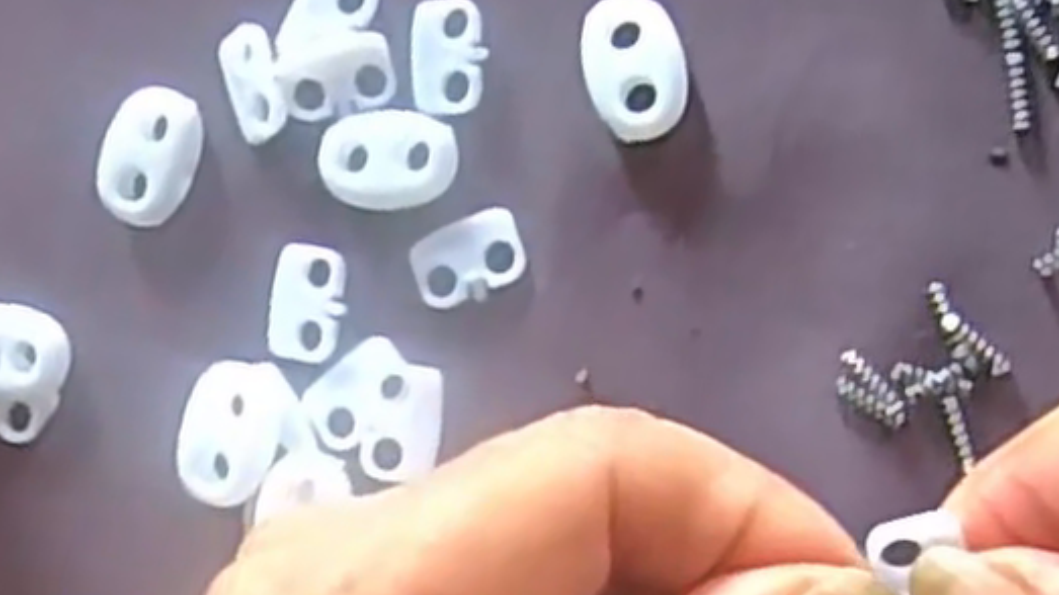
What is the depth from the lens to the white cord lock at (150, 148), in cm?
23.6
